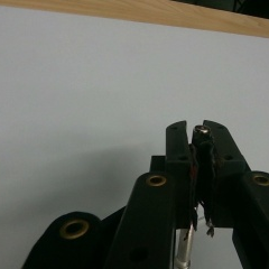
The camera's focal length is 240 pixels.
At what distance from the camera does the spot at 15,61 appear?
6.4 inches, roughly.
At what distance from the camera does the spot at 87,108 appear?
6.2 inches, roughly.
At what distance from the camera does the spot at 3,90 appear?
5.9 inches, roughly.
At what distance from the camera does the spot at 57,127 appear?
5.7 inches, roughly.
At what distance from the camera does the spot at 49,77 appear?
6.4 inches, roughly.
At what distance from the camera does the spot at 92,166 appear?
5.3 inches, roughly.
